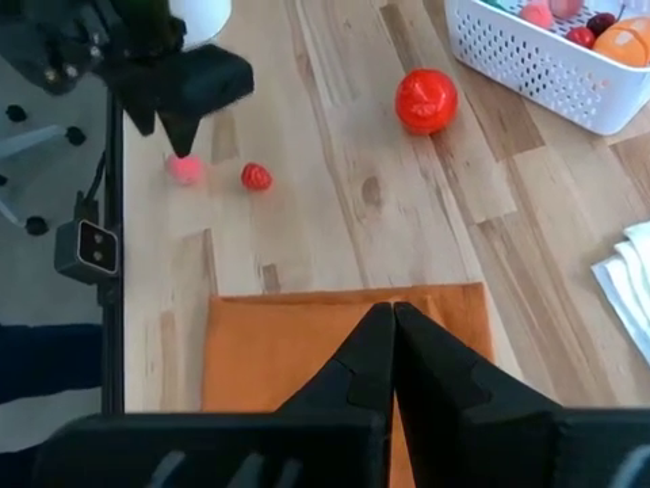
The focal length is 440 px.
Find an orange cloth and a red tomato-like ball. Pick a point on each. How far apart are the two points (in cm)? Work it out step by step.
Orange cloth: at (275, 334), depth ≈ 34.9 cm
Red tomato-like ball: at (425, 95), depth ≈ 37.1 cm
Offset in the image plane ≈ 23.2 cm
Depth offset = 37.1 - 34.9 = 2.2 cm
Total distance = √(offset in the image plane² + depth offset²) = √(23.2² + 2.2²) = 23.3 cm
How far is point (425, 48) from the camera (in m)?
0.444
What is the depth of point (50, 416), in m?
1.281
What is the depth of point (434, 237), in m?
0.363
